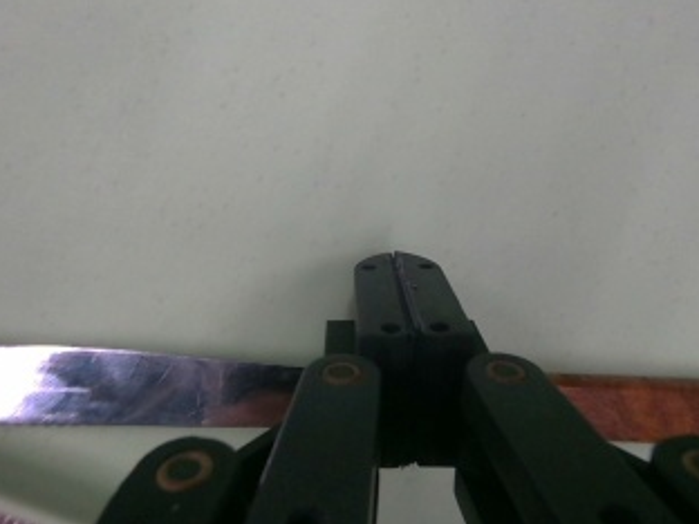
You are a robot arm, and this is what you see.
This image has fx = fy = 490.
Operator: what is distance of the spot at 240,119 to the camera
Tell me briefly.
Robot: Maybe 113 mm.
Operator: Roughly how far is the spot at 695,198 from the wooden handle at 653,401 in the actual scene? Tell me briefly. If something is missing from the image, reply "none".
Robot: approx 60 mm
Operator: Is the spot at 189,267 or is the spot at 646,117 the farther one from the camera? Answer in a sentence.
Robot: My answer is the spot at 646,117.
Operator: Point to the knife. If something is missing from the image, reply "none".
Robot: 81,384
